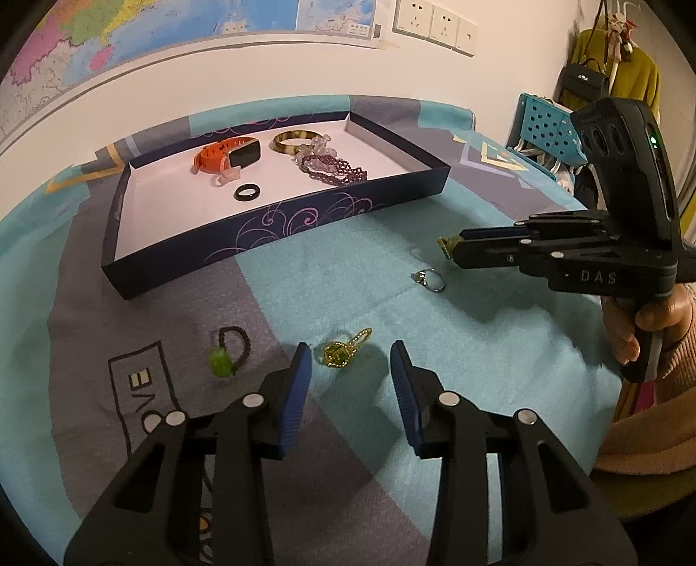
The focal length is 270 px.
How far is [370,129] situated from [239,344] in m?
0.301

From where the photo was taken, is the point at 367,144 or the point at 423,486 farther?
the point at 367,144

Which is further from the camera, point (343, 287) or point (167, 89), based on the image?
point (167, 89)

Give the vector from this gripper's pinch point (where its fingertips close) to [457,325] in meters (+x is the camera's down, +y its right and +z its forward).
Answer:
(-0.008, 0.066, 0.021)

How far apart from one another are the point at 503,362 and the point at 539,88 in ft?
3.532

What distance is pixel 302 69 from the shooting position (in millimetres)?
306

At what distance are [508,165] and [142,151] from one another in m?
0.555

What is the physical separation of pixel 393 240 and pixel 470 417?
0.149 metres

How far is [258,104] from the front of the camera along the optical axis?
30.5 centimetres

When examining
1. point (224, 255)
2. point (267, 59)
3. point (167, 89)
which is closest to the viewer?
point (224, 255)

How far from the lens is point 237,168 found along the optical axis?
22.3 cm

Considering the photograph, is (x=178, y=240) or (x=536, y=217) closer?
(x=178, y=240)

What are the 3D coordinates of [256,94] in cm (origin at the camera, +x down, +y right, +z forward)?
(-26.9, -13.5, 30.1)

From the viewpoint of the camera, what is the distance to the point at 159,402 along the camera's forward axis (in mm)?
98

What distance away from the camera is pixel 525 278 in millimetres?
188

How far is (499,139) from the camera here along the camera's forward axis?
0.695 meters

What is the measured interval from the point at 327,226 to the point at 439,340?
0.114 meters

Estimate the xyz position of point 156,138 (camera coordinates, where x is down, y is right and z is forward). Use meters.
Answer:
(-0.186, -0.251, 0.244)

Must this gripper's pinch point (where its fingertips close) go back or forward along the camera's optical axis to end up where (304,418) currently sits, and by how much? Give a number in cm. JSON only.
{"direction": "back", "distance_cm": 2.2}

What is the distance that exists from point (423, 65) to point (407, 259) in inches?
18.72

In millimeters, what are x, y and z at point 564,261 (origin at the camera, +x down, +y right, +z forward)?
(-10, 104, 99)

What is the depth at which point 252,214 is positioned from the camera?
15.2 cm

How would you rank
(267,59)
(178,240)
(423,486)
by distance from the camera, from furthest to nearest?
(267,59)
(178,240)
(423,486)

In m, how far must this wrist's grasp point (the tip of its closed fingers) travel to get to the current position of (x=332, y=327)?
0.018

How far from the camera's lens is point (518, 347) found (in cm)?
14.4

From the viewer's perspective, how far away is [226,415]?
0.225 feet

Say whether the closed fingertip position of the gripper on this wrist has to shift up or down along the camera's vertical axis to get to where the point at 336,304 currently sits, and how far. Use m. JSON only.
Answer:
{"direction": "up", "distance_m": 0.022}
